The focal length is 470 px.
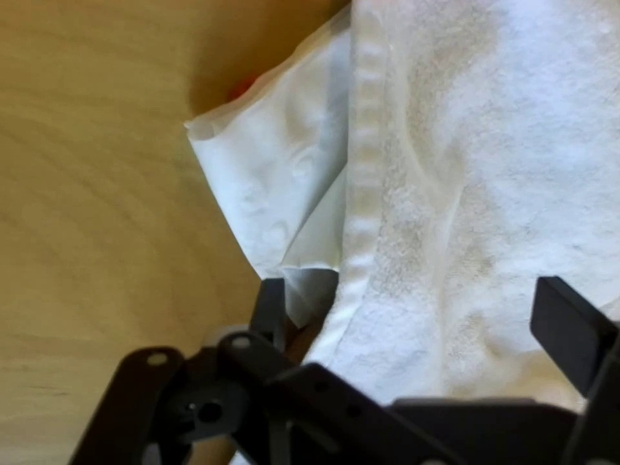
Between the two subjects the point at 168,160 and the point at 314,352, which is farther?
the point at 314,352

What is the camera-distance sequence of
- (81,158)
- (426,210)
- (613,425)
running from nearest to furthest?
(613,425) < (81,158) < (426,210)

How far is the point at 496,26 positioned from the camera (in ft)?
0.622

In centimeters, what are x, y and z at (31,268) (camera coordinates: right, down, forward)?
(-9.1, 1.2, 15.9)

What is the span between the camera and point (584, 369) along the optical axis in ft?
0.425

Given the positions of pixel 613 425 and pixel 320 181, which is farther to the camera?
pixel 320 181

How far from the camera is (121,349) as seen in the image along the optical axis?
0.186 m

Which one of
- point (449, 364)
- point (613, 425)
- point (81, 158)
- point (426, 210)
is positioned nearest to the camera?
point (613, 425)

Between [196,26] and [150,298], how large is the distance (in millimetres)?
99

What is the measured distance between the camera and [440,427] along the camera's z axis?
87mm

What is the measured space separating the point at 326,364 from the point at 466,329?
124mm

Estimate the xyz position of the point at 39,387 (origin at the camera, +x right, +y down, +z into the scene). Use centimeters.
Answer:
(-9.9, 5.7, 17.6)

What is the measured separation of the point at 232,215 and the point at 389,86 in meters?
0.074

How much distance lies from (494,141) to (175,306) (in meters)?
0.162

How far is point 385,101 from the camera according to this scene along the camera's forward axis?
0.550 feet

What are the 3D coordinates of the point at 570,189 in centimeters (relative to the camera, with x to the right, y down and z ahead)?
(12.6, -2.1, 22.6)

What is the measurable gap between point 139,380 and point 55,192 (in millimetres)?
82

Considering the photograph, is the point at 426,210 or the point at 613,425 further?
the point at 426,210

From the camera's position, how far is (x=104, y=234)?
16.6cm

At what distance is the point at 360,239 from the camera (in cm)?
16.9

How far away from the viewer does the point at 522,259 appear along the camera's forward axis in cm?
26.1

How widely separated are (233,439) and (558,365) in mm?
99

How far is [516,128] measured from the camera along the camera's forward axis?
0.218 meters
